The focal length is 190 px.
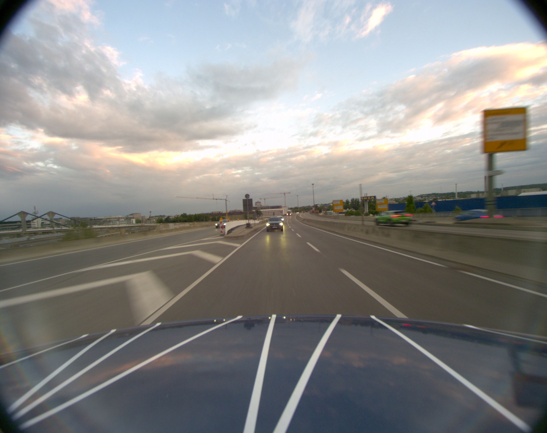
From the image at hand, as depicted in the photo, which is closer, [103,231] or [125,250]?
[125,250]

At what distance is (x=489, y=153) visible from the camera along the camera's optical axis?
528 inches

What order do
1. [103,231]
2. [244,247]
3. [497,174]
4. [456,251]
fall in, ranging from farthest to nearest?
[103,231] → [497,174] → [244,247] → [456,251]

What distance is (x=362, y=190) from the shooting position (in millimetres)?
13261

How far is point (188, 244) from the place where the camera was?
43.1ft

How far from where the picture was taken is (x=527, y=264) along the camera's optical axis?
445cm

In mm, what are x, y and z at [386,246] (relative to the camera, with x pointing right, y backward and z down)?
(5520, -9515, 1392)

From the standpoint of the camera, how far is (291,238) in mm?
16264

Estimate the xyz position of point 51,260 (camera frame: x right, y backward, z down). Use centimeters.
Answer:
(-1043, -897, 197)

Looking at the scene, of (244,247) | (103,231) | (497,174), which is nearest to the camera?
(244,247)

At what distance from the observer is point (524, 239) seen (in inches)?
393

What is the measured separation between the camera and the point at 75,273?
666 centimetres

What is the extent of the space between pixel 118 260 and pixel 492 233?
22185 millimetres

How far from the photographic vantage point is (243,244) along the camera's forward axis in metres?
12.4

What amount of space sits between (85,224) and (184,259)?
7248 centimetres

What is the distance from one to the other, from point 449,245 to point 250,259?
7.05 meters

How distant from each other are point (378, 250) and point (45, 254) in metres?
16.7

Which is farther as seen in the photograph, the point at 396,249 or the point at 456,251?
the point at 396,249

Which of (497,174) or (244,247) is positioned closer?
(244,247)

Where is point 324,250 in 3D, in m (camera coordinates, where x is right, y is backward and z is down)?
(2.57, -9.94, 1.65)

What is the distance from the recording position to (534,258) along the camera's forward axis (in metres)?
4.38

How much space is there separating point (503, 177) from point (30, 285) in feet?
82.2

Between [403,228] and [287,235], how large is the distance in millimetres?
10174
